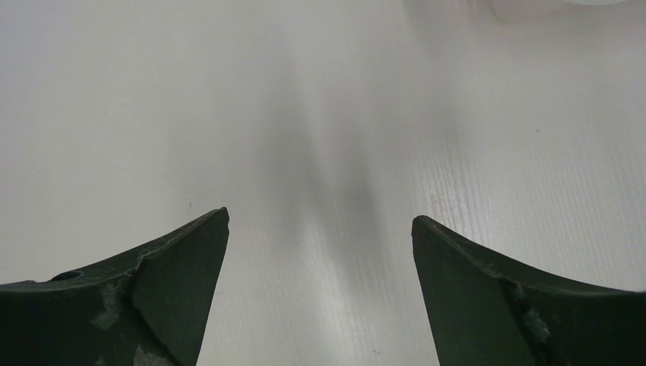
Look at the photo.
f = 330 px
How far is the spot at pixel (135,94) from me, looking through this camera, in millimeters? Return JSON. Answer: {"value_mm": 273}
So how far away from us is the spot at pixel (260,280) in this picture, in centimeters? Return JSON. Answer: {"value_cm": 25.8}
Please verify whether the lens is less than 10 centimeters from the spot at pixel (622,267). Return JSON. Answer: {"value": false}
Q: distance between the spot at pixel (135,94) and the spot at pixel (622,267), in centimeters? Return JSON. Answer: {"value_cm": 39.1}
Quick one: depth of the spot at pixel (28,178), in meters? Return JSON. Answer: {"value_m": 0.285}
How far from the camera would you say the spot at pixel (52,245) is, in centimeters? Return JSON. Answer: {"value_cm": 28.1}
